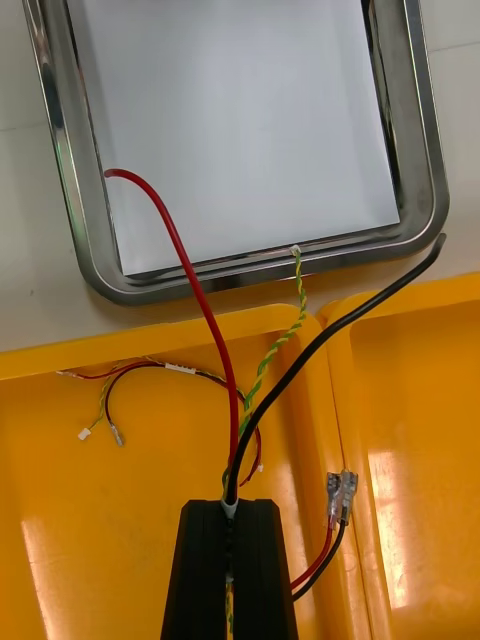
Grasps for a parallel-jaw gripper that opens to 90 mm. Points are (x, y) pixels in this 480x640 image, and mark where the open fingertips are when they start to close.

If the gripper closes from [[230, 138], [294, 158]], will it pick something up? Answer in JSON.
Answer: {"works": false, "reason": "misses"}

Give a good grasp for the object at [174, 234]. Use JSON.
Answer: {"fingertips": [[175, 290], [237, 313]]}

